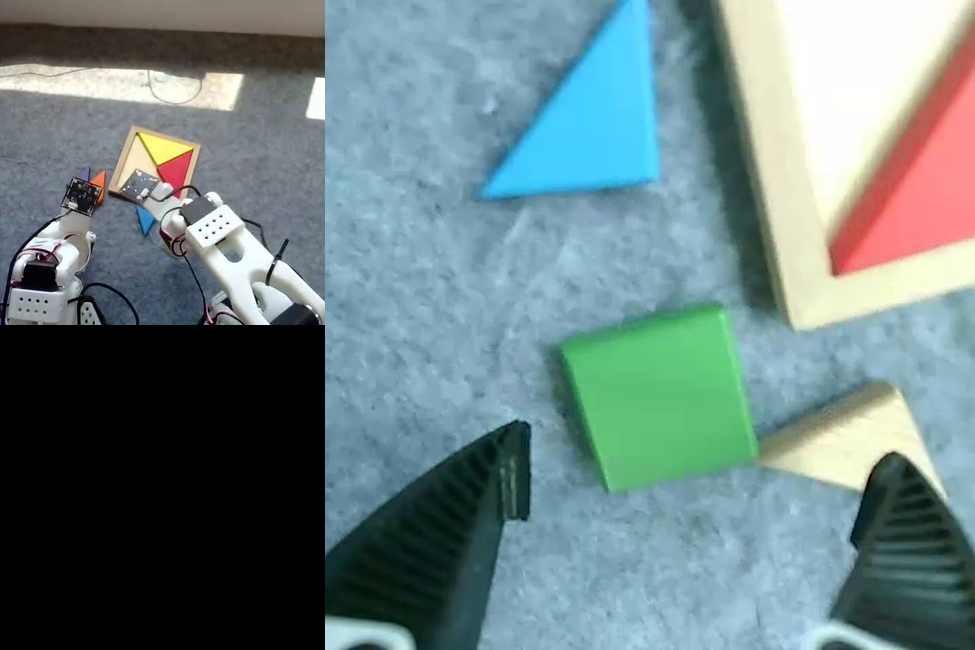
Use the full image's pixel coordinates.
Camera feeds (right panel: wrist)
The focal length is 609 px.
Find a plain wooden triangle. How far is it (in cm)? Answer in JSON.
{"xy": [841, 436], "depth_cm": 13.5}
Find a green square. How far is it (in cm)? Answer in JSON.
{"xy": [661, 393], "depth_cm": 13.1}
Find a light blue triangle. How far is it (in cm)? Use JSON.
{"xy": [584, 121], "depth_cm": 11.3}
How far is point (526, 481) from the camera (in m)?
0.11
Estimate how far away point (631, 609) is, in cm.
16.0
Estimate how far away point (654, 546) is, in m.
0.15
